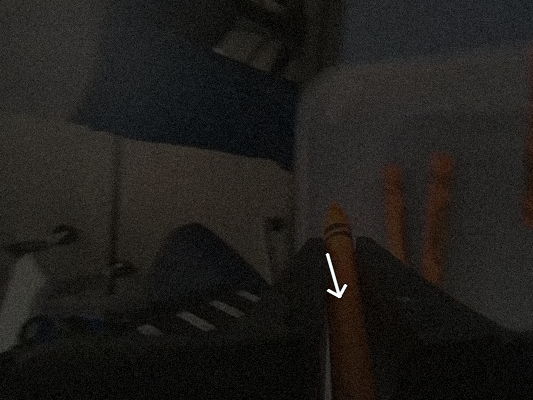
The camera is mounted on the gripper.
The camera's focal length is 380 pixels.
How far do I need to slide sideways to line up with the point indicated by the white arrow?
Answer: Left 3 mm.
